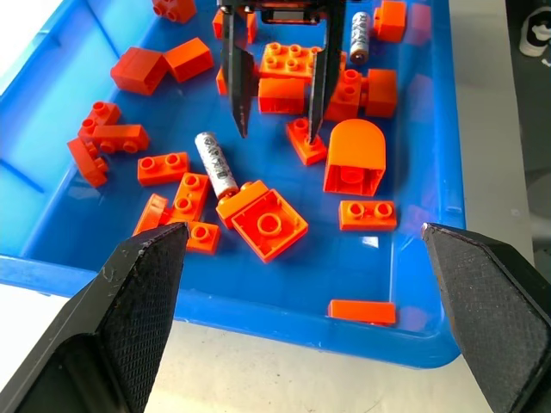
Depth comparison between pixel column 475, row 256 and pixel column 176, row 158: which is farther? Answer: Pixel column 176, row 158
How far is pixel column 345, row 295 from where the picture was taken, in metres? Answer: 0.172m
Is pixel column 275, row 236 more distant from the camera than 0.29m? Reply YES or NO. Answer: NO
